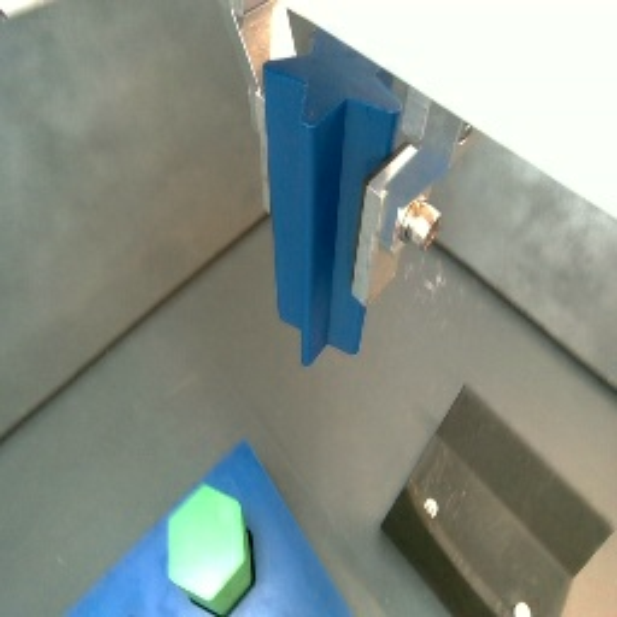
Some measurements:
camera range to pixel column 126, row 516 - 29 centimetres.
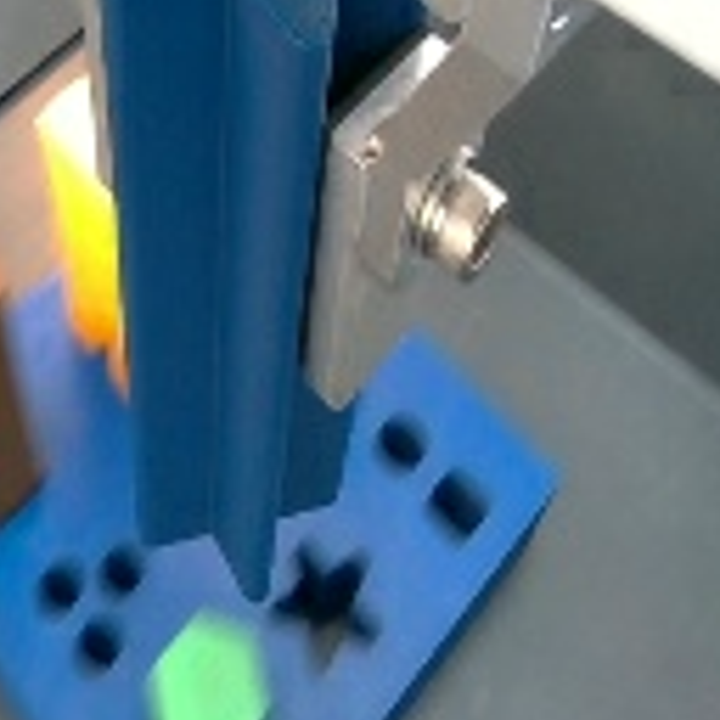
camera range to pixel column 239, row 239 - 12 centimetres.
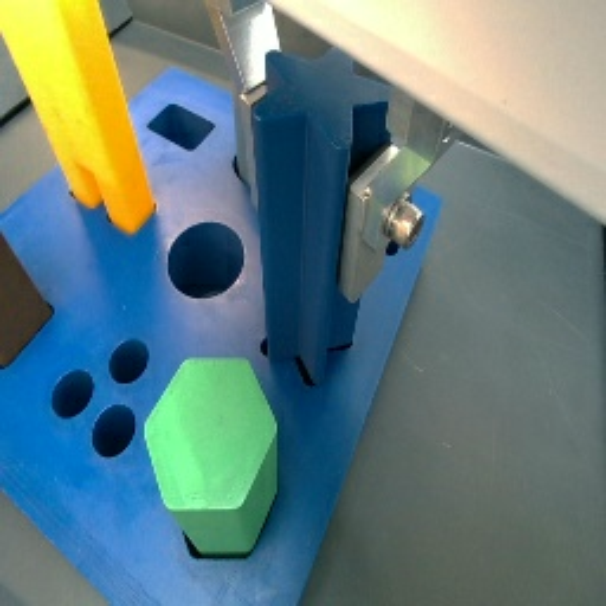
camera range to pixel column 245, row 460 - 11 centimetres.
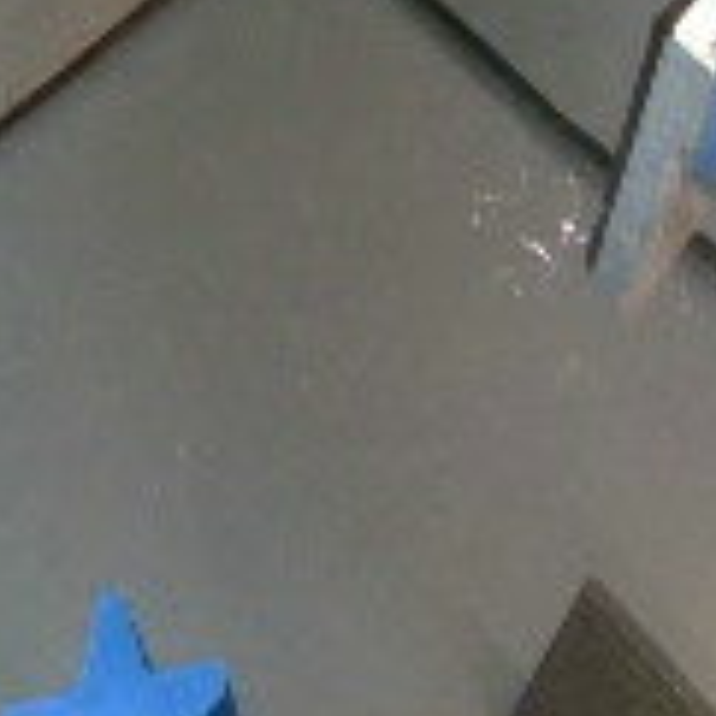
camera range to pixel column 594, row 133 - 35 centimetres.
